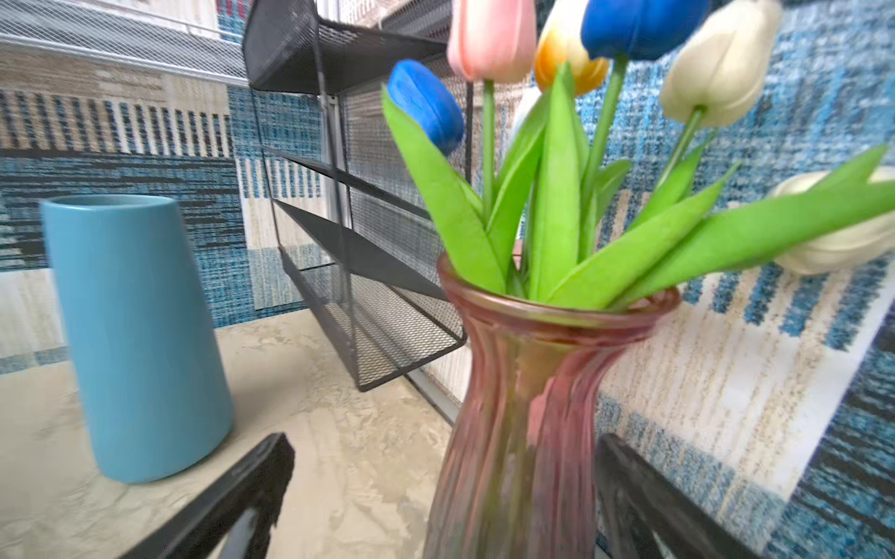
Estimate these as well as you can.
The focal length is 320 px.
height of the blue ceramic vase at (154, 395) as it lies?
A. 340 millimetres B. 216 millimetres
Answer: B. 216 millimetres
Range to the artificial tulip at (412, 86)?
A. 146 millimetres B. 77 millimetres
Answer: A. 146 millimetres
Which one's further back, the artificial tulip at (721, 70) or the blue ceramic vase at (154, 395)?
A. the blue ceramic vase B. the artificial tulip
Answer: A. the blue ceramic vase
